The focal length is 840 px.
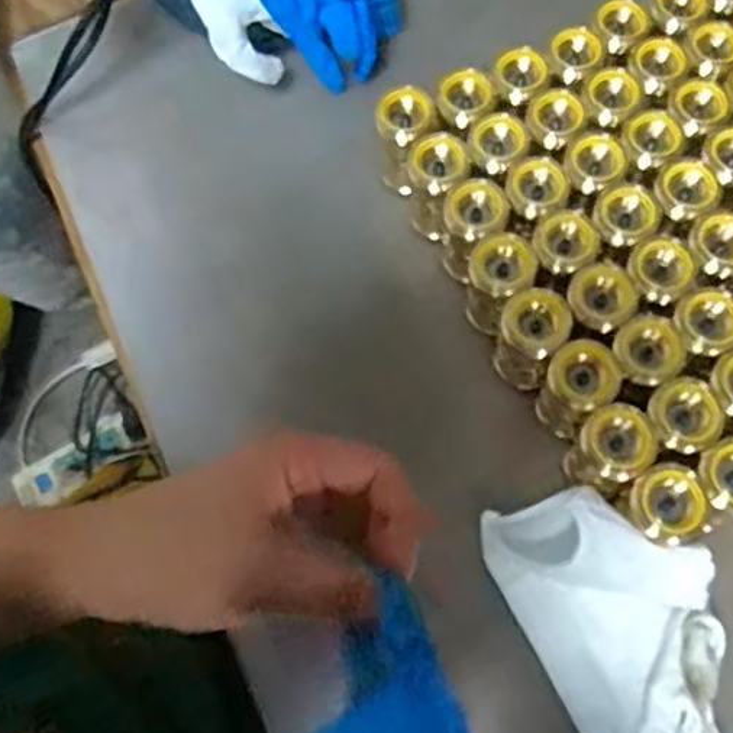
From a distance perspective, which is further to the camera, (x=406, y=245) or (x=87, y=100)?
(x=87, y=100)

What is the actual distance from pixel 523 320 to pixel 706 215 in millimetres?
105

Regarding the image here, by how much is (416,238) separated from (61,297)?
1.748ft

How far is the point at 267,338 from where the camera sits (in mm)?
455

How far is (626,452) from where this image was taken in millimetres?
367

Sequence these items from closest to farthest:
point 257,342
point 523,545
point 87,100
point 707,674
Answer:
point 707,674, point 523,545, point 257,342, point 87,100

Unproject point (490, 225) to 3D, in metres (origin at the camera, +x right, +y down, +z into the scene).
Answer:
(0.060, -0.069, 0.399)

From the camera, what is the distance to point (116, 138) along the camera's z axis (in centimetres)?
50.0

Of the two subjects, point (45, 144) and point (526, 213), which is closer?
point (526, 213)

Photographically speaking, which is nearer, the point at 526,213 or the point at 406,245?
the point at 526,213

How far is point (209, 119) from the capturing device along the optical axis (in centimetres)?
48.9

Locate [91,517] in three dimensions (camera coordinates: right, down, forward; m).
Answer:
(-0.095, 0.051, 0.313)

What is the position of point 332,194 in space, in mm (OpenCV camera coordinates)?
(-19, -98, 471)

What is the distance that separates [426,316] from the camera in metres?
0.446

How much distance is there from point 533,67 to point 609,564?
244mm

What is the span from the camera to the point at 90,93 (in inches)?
20.01

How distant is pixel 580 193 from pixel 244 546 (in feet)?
0.770

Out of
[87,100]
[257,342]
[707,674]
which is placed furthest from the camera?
[87,100]

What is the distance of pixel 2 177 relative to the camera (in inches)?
22.22

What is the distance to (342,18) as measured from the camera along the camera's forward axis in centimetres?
44.8

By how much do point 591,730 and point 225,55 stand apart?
14.84 inches

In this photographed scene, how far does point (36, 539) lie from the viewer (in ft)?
1.024

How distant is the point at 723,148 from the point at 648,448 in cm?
15.9
